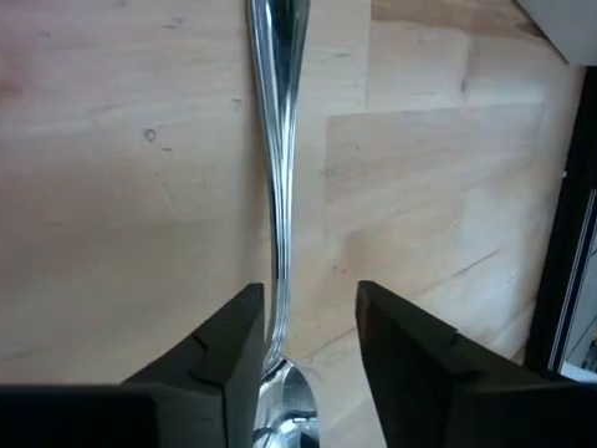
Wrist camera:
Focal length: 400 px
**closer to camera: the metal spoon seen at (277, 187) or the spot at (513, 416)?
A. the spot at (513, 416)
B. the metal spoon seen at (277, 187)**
A

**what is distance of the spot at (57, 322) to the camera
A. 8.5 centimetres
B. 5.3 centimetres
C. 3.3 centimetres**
A

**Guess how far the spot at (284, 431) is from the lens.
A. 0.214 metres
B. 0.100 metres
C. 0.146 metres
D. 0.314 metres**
C

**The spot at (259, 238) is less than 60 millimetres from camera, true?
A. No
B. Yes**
A

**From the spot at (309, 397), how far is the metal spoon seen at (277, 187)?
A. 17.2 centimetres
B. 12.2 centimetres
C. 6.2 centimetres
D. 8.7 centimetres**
D

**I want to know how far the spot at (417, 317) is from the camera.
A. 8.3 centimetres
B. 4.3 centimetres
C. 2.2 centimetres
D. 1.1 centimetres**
A

